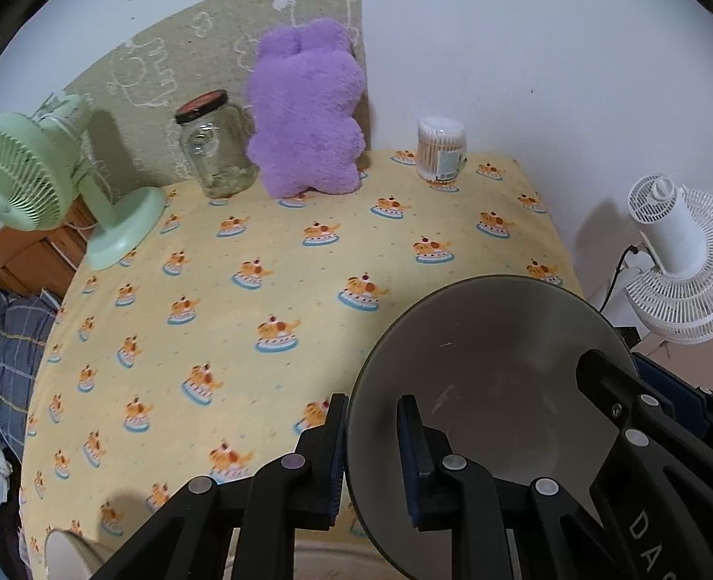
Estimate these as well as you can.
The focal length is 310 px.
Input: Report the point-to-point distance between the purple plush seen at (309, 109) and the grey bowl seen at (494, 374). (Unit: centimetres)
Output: 29.6 centimetres
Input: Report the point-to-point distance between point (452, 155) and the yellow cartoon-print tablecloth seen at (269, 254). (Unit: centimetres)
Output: 23.5 centimetres
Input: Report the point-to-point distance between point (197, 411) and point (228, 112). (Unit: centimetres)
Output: 33.5 centimetres
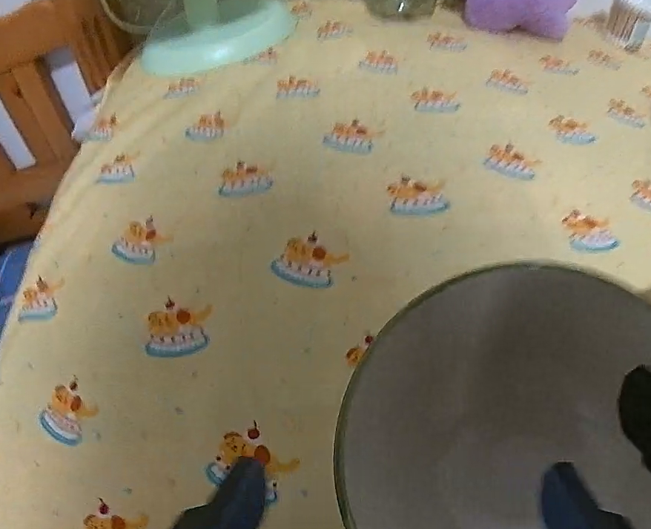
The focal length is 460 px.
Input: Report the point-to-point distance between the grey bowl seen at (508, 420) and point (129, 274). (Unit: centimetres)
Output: 23.1 centimetres
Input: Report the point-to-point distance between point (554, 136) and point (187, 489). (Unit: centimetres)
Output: 34.8 centimetres
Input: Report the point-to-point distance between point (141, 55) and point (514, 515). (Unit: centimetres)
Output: 53.4 centimetres
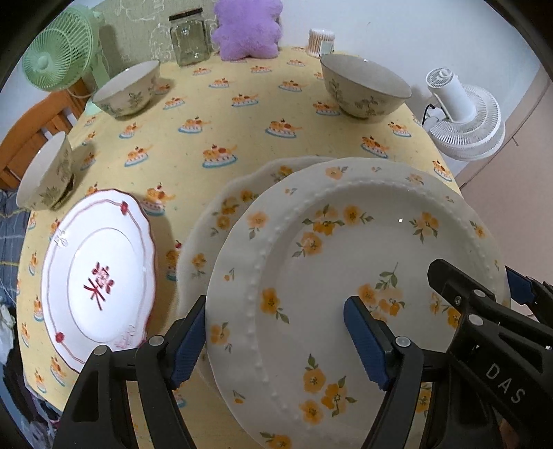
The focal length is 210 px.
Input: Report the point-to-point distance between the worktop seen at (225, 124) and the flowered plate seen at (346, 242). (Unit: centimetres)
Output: 20.5 centimetres
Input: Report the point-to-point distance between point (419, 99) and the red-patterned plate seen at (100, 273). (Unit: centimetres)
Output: 92.0 centimetres
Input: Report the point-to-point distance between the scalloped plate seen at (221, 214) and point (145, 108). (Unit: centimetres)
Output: 28.7 centimetres
